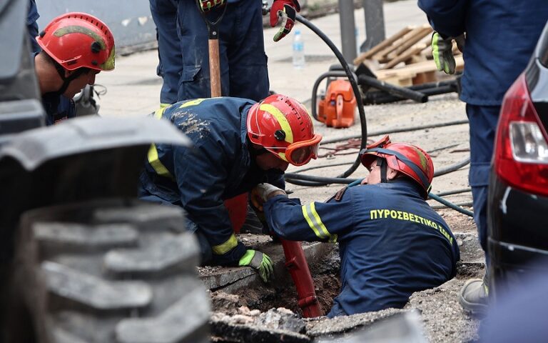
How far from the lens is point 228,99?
1012 cm

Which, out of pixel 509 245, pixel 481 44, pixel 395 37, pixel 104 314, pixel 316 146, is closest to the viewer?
pixel 104 314

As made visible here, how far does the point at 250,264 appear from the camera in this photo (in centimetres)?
1012

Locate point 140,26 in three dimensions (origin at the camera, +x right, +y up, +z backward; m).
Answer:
(-2.36, 2.57, -30.61)

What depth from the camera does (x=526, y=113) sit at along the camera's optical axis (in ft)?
18.1

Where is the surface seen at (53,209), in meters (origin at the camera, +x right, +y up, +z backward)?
(-0.51, -0.09, -4.03)

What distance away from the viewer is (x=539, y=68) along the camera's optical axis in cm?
565

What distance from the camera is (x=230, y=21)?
39.1 feet

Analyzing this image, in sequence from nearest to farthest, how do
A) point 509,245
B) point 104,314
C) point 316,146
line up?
point 104,314 → point 509,245 → point 316,146

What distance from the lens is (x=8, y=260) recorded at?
14.0ft

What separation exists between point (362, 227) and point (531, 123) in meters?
3.70

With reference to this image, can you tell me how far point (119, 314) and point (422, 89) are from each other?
56.3ft

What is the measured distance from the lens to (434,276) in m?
9.19

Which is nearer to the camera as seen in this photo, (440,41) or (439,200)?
(440,41)

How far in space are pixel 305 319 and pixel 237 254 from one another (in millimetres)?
1967

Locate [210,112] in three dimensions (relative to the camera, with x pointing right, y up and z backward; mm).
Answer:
(-357, 332, -9766)

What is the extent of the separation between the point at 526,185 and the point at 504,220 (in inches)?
7.9

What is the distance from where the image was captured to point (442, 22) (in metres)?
7.97

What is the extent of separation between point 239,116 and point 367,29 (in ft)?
45.5

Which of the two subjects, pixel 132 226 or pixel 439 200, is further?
pixel 439 200

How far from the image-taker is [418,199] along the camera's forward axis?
31.4 ft

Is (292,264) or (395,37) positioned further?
(395,37)

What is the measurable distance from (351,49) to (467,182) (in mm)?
8236
